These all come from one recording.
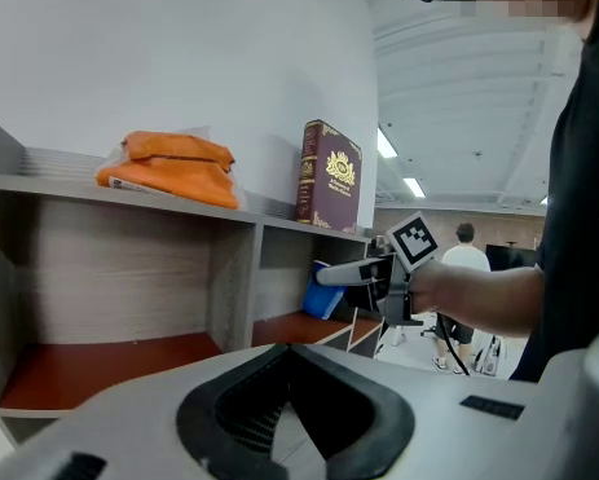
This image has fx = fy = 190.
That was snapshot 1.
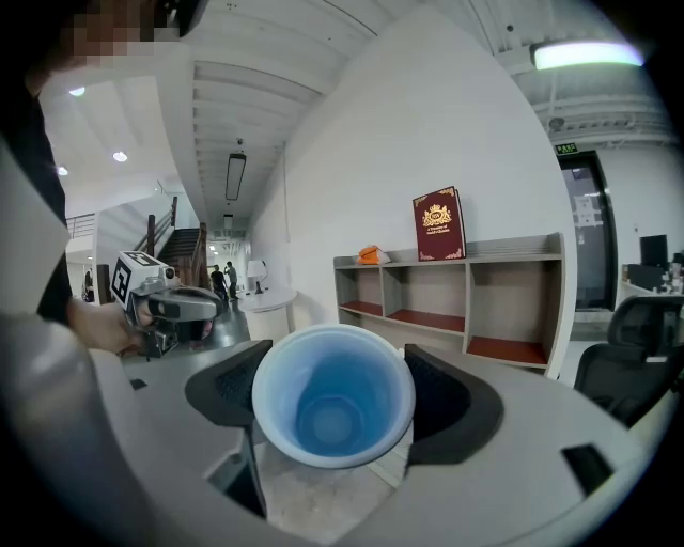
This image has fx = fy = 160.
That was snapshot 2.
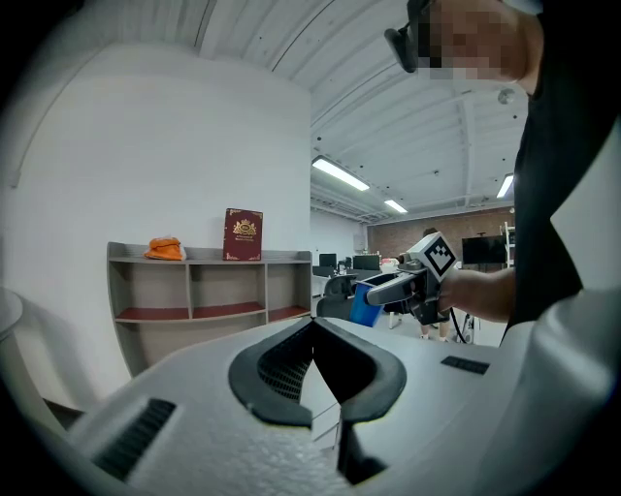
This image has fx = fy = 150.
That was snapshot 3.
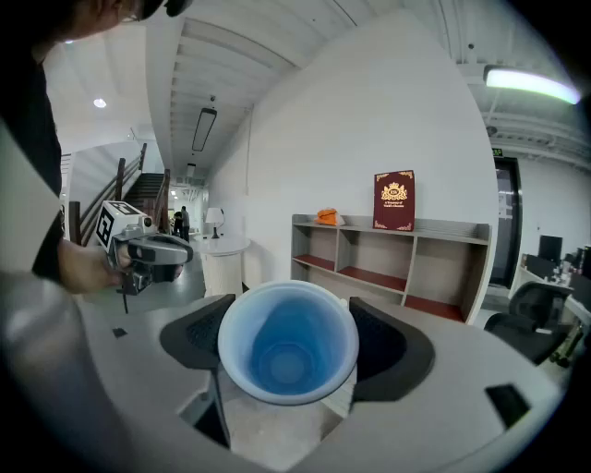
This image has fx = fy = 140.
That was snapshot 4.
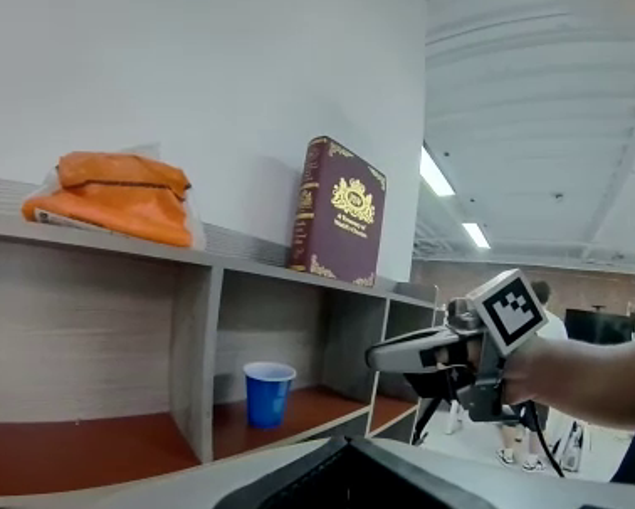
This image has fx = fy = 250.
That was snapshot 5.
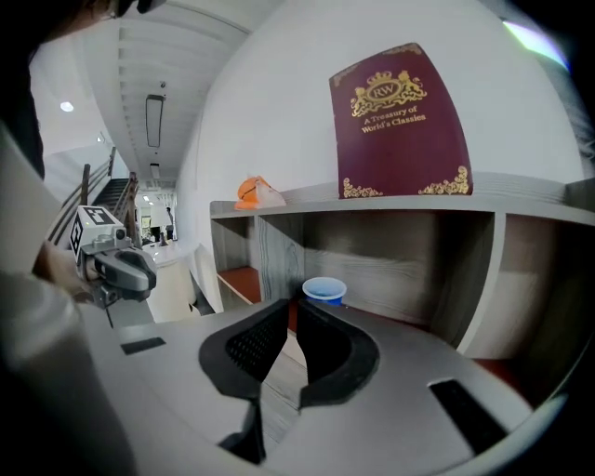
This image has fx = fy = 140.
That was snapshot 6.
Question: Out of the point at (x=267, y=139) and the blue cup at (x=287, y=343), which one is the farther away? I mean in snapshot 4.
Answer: The point at (x=267, y=139).

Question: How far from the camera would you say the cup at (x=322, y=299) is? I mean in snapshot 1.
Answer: Approx. 28.3 cm.

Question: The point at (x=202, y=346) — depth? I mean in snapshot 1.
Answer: Approx. 26.6 cm.

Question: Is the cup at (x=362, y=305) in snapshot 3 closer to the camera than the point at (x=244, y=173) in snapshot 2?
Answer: Yes.

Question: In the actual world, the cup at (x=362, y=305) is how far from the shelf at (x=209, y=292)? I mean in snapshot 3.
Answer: Approx. 65.0 cm.

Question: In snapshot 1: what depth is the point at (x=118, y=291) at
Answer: Approx. 20.7 cm.

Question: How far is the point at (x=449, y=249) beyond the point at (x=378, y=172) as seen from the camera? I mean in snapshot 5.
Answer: Approx. 429.9 cm.

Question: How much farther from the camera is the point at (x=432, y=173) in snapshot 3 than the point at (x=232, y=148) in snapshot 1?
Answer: 197.0 cm.

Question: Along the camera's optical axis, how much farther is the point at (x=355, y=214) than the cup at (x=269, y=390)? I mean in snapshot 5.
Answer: Approx. 13.9 cm.

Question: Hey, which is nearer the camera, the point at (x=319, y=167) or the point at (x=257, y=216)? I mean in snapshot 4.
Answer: The point at (x=319, y=167).

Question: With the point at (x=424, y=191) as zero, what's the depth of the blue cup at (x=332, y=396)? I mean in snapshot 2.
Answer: Approx. -46.7 cm.

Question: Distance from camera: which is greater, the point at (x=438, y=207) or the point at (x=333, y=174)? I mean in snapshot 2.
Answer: The point at (x=333, y=174).

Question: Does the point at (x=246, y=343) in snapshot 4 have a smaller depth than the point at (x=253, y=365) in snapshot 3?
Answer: No.

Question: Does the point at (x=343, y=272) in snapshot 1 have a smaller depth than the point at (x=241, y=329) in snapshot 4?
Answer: No.

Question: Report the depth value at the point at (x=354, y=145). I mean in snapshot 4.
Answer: Approx. 64.0 cm.

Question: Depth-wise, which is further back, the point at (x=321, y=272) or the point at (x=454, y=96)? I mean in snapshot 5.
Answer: The point at (x=454, y=96).

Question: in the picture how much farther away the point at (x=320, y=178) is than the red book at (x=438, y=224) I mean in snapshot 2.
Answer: Approx. 68.4 cm.

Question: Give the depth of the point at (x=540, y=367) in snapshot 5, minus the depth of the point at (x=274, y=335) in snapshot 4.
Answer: 9.2 cm.

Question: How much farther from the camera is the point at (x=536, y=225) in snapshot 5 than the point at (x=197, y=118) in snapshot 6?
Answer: 193.1 cm.

